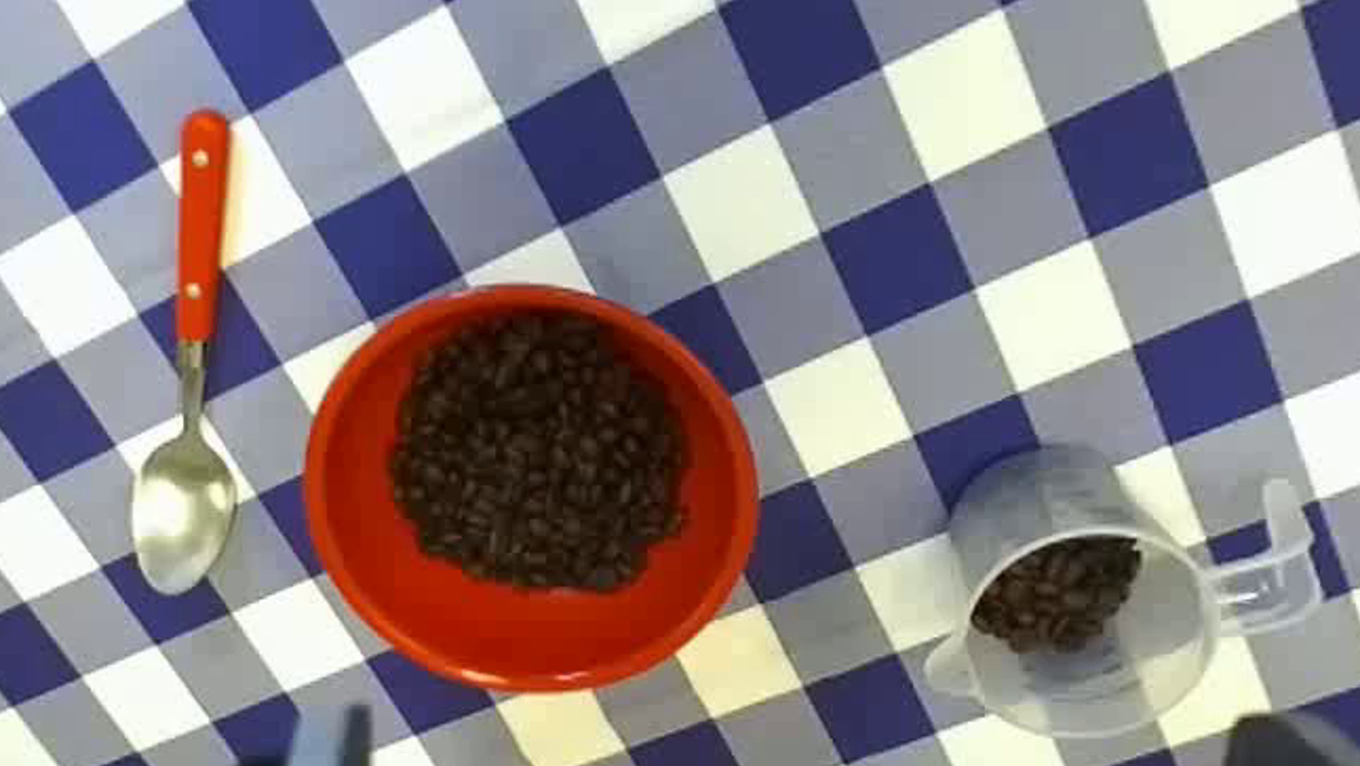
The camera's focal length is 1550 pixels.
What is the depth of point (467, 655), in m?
0.602
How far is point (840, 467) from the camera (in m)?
0.603
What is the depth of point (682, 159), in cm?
55.3
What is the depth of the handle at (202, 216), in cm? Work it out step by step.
Actual size ~ 8.8 cm
Opposite edges: (199, 343), (206, 111)
Size in the image = sqrt((206 - 199)**2 + (343 - 111)**2) = 232 px
Depth = focal length * actual size / size in the image = 1550 * 8.8 / 232 = 58.8 cm
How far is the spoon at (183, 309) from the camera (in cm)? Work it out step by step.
Actual size ~ 18.7 cm
Opposite edges: (183, 125), (183, 591)
Size in the image = 591 - 125 = 466 px
Depth = focal length * actual size / size in the image = 1550 * 18.7 / 466 = 62.2 cm
